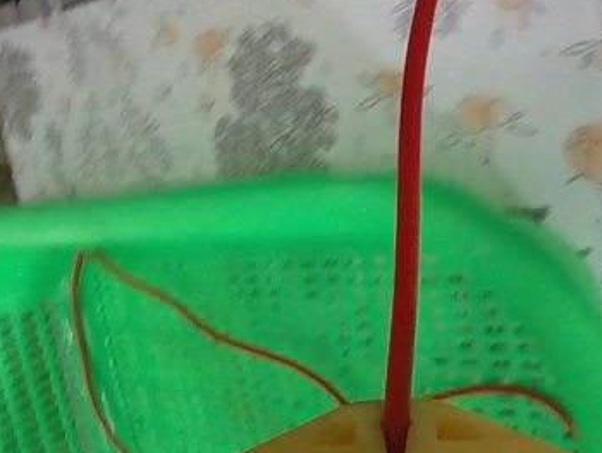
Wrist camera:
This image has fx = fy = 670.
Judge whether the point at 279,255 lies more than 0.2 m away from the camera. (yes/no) yes
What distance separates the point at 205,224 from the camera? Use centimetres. 18.2
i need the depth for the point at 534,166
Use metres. 0.220
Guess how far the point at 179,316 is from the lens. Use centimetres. 35.9
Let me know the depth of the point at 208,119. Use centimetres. 31.3
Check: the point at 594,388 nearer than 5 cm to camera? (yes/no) no
